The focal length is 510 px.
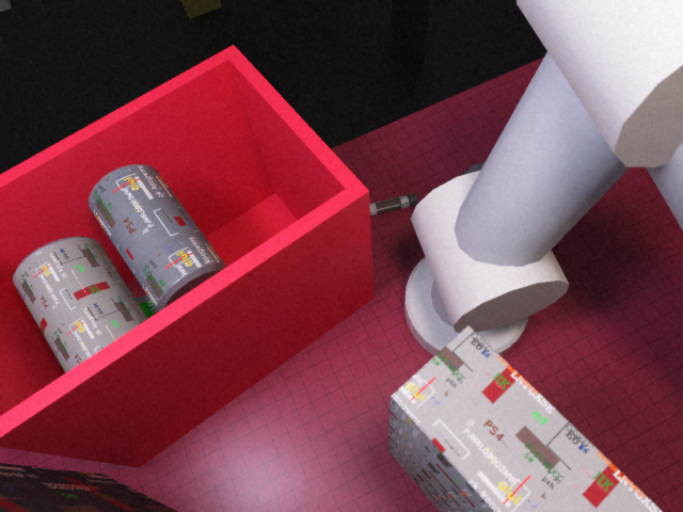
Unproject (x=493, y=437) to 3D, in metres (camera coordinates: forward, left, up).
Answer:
(0.239, -0.071, -0.085)

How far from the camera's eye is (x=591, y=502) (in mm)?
225

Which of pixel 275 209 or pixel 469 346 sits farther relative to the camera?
pixel 275 209

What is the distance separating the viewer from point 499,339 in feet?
1.679

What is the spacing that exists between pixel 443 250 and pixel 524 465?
20.9 centimetres

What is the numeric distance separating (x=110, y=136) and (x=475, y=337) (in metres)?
0.349

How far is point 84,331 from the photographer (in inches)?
15.48

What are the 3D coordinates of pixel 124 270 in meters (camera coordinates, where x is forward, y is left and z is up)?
(0.577, 0.245, -0.016)

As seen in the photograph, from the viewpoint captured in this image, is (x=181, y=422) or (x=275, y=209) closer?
(x=181, y=422)

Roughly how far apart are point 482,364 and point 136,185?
0.316 metres

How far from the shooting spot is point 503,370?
25.2cm

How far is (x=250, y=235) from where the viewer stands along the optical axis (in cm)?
62.3

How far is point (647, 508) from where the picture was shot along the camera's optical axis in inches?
8.75

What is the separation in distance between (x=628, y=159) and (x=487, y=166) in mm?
115

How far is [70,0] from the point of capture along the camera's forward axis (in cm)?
202.7

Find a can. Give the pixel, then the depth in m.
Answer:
(153, 233), 0.409 m

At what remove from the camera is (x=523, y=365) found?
0.533 metres

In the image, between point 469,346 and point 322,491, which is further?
point 322,491
